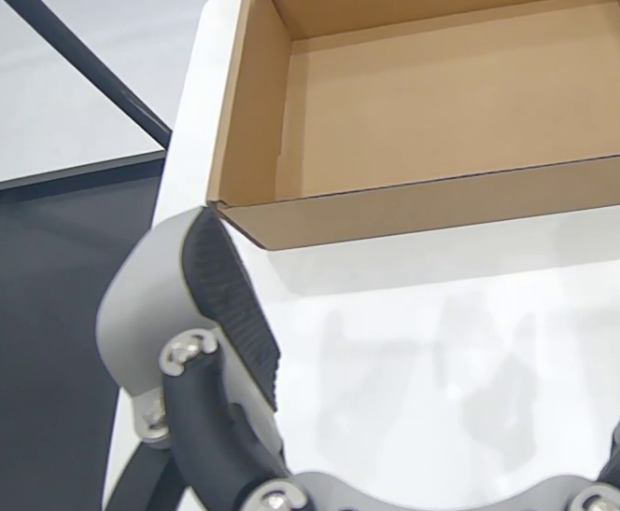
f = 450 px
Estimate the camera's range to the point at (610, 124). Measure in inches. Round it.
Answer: 11in
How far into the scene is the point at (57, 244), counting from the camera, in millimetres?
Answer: 611mm
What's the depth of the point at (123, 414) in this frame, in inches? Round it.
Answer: 12in
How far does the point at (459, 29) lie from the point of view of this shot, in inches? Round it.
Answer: 13in
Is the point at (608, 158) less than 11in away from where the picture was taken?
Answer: yes
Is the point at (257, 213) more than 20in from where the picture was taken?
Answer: no
